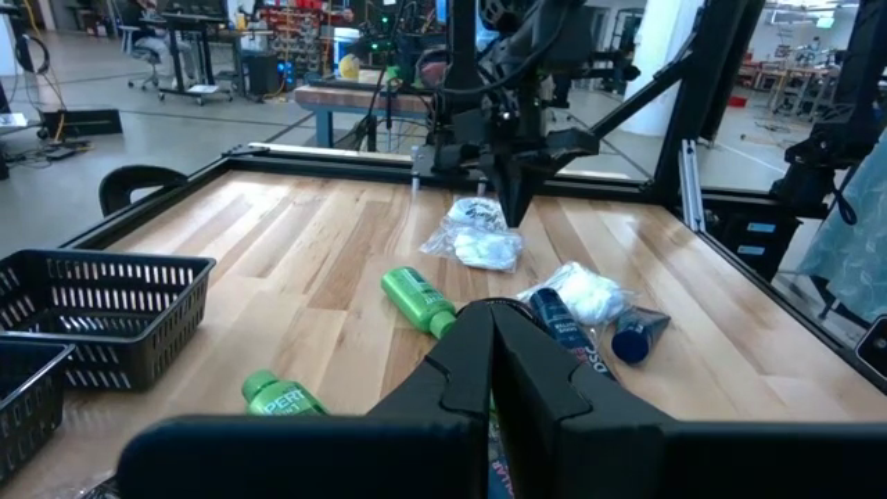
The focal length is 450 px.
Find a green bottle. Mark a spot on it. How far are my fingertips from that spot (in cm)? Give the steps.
Where the fingertips would meet: at (488, 332), depth: about 11.0 cm
Green bottle: at (430, 311), depth: about 37.8 cm
Ahead = object depth - fingertip depth = 37.8 - 11.0 = 26.8 cm
Right of the fingertips: about -2.4 cm
Down from the fingertips: about 2.9 cm
Distance = sqrt(ahead^2 + right^2 + down^2) = sqrt(26.8^2 + (-2.4)^2 + 2.9^2) = 27.1 cm
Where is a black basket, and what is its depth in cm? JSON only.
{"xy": [115, 304], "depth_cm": 37.1}
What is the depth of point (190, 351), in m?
0.34
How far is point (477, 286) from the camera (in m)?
0.47
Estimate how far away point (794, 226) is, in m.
0.76
